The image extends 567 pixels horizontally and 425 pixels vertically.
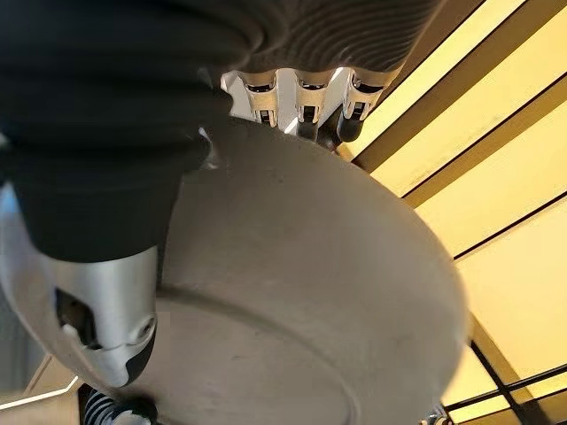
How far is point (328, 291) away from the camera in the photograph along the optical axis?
102 mm

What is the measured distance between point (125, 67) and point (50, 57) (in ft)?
0.04

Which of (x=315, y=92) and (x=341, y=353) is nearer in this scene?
(x=341, y=353)

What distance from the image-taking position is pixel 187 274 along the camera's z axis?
0.290 feet

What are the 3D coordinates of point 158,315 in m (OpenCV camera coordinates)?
(-0.038, 0.030, 0.094)

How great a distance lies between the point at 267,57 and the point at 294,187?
0.04 metres

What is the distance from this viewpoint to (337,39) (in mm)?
79

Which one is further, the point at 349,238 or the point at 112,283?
the point at 349,238

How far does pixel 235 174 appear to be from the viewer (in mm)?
86

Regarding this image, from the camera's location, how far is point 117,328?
76mm

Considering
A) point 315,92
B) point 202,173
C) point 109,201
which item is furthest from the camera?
point 315,92

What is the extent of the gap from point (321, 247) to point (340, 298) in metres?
0.02

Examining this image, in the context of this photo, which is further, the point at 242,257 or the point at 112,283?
the point at 242,257

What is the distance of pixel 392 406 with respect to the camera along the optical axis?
13.1 centimetres

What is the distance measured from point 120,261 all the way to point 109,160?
0.03m

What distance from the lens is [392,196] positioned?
10.4 cm

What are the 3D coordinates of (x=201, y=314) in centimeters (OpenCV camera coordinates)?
(-2.2, 2.9, 9.1)

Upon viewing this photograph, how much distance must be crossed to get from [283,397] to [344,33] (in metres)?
0.14

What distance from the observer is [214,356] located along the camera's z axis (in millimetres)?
116

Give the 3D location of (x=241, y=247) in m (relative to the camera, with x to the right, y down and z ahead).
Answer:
(-0.010, 0.007, 0.094)

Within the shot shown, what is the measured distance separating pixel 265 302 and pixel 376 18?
0.09 m

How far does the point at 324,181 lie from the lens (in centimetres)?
9.0

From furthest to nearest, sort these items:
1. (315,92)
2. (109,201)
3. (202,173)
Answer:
(315,92), (202,173), (109,201)
